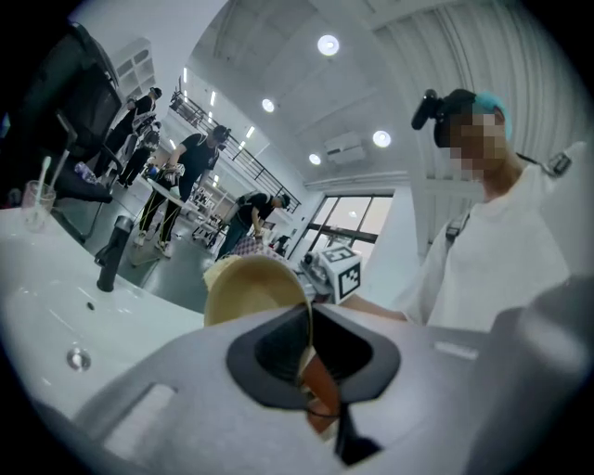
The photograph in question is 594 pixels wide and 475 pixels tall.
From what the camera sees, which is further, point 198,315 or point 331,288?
point 198,315

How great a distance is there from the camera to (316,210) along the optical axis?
6578 mm

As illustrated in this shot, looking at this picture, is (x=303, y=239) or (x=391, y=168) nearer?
(x=391, y=168)

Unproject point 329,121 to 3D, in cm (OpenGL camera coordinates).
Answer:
(93.2, 420.9, -430.9)

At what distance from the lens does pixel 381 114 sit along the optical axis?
3.18 m

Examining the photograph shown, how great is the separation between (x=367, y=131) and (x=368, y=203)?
8.679 feet

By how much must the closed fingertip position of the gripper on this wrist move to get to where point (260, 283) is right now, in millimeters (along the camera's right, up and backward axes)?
(-52, 4, -24)

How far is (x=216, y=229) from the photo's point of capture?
9.975 feet

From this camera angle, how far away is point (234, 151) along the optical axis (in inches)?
203.47

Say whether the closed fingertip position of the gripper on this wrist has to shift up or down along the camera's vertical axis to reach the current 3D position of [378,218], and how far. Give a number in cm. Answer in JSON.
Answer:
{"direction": "up", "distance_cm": 60.7}

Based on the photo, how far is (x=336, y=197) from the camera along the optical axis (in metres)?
6.43

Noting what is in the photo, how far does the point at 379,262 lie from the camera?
3376 mm

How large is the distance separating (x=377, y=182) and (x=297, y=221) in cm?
382.0

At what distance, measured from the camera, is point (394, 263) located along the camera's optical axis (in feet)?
10.14

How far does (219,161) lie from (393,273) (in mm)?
6956

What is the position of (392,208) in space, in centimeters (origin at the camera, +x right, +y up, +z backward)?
(275.0, 82.2, -391.4)

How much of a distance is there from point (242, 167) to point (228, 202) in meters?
1.65

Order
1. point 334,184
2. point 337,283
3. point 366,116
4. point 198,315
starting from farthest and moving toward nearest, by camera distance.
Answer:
1. point 334,184
2. point 366,116
3. point 198,315
4. point 337,283

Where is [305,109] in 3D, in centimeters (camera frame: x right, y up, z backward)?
(7.6, 470.6, -420.0)

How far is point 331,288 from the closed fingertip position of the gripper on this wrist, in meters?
0.10

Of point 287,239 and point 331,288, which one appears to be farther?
point 287,239

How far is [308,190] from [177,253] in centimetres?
660.3

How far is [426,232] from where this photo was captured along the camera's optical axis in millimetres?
2174

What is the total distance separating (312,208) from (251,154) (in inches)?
146.53

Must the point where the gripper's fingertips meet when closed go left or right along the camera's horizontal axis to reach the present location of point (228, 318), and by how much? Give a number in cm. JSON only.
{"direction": "left", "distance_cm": 8.7}

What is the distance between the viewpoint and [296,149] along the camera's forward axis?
5.98m

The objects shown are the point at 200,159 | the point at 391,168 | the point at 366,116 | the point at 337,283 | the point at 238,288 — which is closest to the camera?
the point at 238,288
